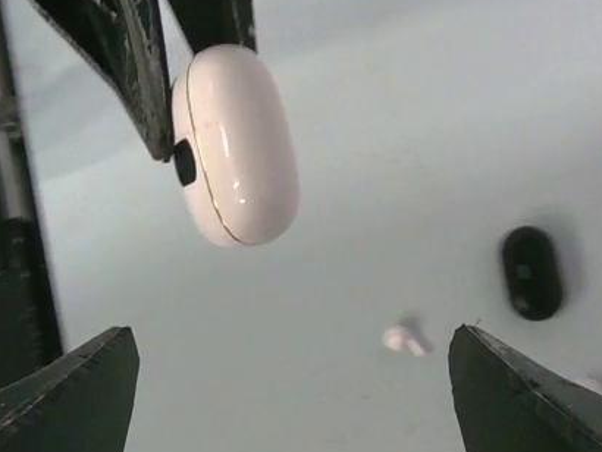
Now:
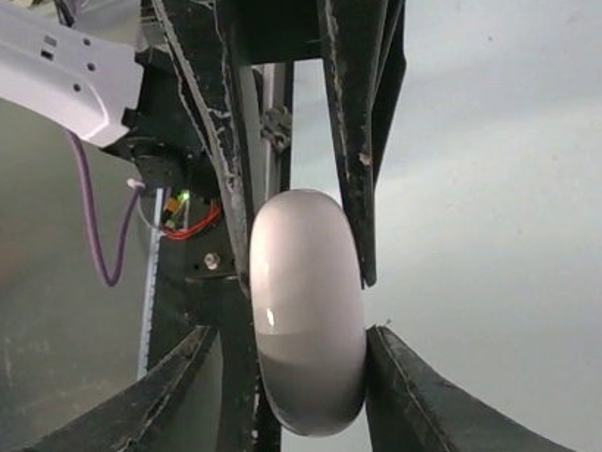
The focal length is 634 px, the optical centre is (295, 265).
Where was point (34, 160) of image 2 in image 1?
out of view
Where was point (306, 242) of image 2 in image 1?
moved
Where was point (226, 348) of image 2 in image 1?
out of view
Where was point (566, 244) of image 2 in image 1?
[300, 177]
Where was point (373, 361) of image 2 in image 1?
on the gripper
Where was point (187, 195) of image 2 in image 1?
out of view
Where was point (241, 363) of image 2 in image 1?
[19, 358]
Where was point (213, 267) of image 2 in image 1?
out of view
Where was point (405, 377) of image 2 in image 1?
on the gripper
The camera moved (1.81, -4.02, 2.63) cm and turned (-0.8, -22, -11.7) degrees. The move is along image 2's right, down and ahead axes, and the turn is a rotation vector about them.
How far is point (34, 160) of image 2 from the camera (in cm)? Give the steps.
Same point in image 1: out of view, so can't triangulate
Depth by eye ~ 73.2 cm
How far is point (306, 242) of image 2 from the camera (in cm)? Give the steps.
Same point in image 1: it moved, so can't triangulate
Depth by eye ~ 12.4 cm
